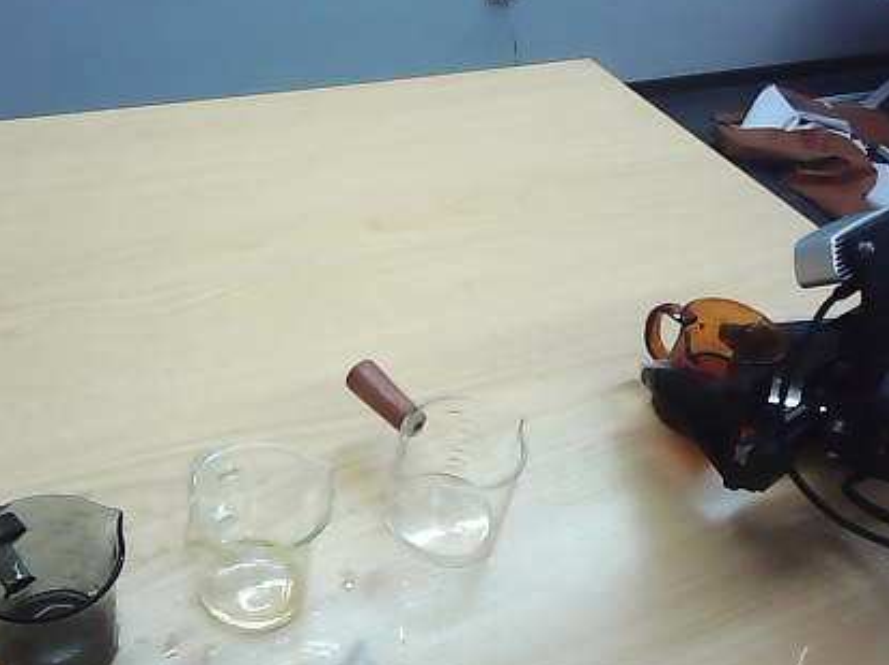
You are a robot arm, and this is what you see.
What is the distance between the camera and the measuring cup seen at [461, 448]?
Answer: 52.7 cm
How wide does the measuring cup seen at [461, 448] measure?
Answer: 6.4 cm
